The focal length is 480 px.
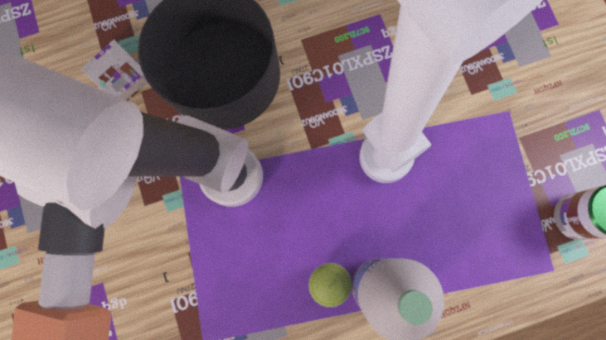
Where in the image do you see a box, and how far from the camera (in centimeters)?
(115, 72), 79.5 centimeters

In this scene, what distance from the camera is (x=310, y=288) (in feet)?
2.302

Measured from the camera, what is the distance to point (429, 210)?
2.471 ft

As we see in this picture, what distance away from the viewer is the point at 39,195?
469 mm

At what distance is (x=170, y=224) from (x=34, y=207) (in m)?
0.223

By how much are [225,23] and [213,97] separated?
13.4 cm

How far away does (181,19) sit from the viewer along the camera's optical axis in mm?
780

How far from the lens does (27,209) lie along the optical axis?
2.600 ft

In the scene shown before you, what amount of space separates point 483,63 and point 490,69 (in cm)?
1.6

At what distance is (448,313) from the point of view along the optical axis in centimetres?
72.6

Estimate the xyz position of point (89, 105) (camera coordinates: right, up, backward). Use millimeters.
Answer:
(-123, 38, -283)

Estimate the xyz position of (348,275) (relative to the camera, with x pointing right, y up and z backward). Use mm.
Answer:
(68, -157, -703)

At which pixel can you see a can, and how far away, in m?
(598,213), 0.633 m

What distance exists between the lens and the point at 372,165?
0.736m

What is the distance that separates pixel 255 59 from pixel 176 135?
0.403m

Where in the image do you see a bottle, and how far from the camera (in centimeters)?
(399,298), 44.9 centimeters

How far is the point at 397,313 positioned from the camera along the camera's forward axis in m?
0.456

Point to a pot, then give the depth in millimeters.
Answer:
(210,52), 820 millimeters
